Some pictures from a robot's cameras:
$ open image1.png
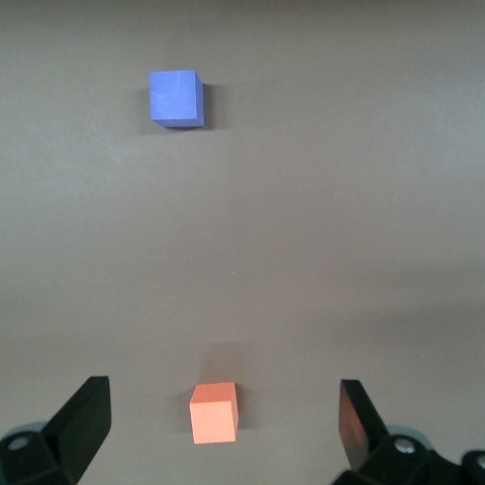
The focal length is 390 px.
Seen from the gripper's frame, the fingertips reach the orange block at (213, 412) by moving 4.3 centimetres left, 22.2 centimetres down and 36.4 centimetres forward.
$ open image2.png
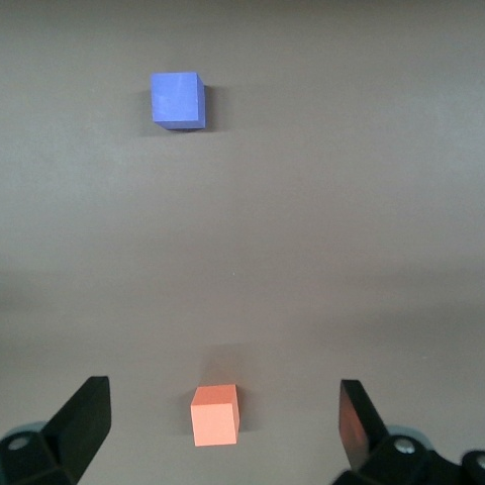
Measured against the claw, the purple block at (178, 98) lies left.
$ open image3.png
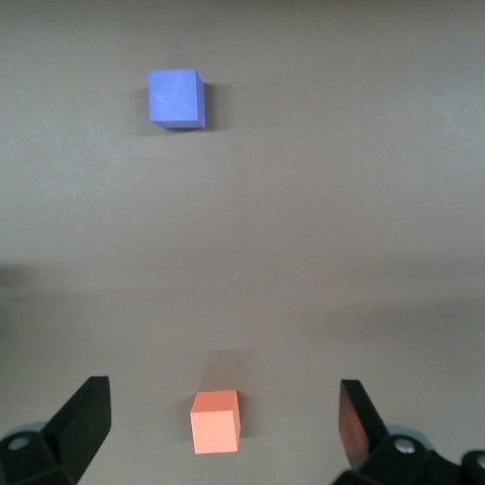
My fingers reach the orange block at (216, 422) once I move 3.7 centimetres left, 22.9 centimetres down and 34.9 centimetres forward.
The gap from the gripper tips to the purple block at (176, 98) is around 40.0 centimetres.
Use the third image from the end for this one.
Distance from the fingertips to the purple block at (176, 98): 42.0 centimetres.
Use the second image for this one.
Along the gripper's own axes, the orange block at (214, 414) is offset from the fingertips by 4.1 centimetres left, 22.5 centimetres down and 36.3 centimetres forward.
